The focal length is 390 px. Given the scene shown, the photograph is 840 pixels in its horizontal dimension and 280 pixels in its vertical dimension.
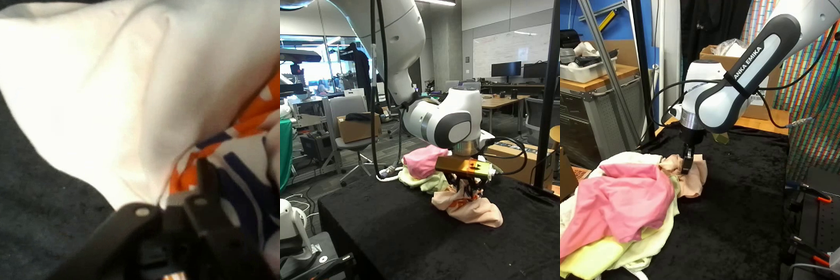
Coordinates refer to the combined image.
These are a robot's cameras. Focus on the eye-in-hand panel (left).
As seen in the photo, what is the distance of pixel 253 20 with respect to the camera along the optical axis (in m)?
0.140

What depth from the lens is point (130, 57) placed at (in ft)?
0.478

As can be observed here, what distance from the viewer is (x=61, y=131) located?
177mm

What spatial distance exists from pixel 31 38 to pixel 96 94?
1.29 inches

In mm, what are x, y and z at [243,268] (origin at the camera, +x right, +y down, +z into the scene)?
(23, 29, 86)

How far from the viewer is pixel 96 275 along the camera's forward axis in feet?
0.307

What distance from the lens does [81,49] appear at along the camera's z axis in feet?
0.519

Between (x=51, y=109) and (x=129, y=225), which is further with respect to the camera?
(x=51, y=109)

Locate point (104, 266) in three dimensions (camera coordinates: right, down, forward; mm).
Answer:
(-8, 30, 96)

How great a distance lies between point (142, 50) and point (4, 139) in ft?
0.343

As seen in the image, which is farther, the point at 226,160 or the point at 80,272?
the point at 226,160

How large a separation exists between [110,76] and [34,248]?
14.0 centimetres

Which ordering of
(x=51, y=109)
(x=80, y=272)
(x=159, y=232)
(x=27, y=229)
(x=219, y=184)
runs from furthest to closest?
(x=27, y=229), (x=51, y=109), (x=219, y=184), (x=159, y=232), (x=80, y=272)

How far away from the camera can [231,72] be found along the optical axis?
0.144 metres

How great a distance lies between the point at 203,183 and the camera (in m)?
0.141

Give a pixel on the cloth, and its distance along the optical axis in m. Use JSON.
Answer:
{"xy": [112, 84], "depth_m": 0.155}

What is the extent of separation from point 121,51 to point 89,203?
0.360 feet

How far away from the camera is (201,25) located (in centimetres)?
13.2
